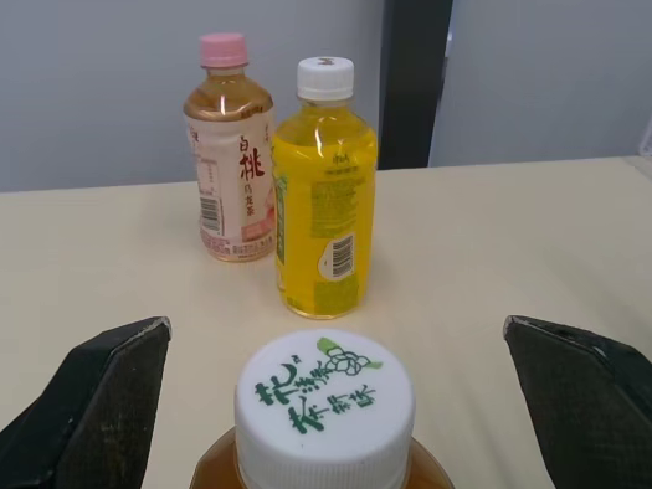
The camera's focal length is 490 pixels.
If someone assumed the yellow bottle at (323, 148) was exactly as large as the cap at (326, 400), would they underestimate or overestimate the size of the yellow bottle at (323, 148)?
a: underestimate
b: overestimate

a

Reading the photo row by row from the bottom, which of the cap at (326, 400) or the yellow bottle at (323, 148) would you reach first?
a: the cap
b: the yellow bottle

a

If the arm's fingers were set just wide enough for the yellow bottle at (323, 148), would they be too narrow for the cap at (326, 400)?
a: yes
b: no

b

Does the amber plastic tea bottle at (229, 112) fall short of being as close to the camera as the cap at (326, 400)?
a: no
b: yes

b

